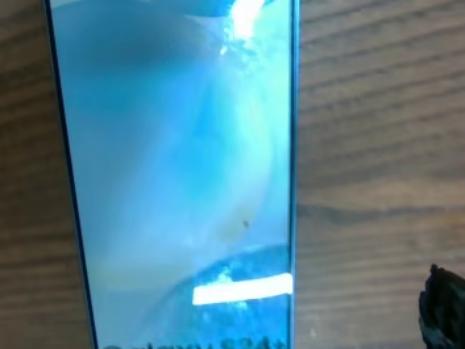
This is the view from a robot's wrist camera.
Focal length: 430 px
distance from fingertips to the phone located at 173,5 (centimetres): 8
